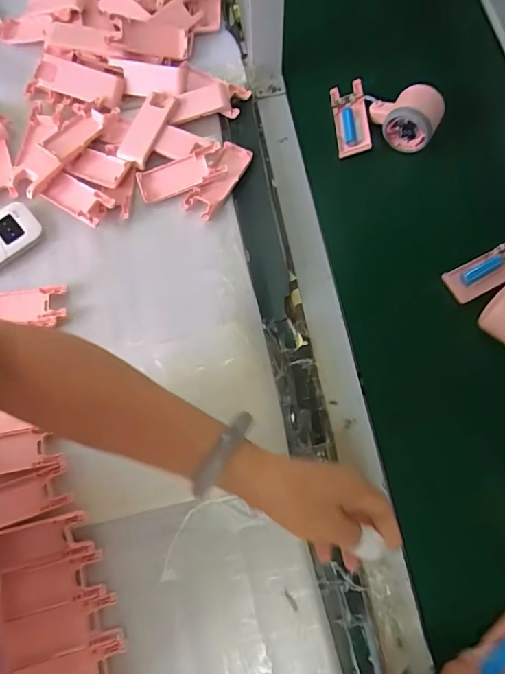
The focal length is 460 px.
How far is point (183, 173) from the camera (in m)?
0.541
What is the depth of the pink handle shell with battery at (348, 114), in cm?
58.0
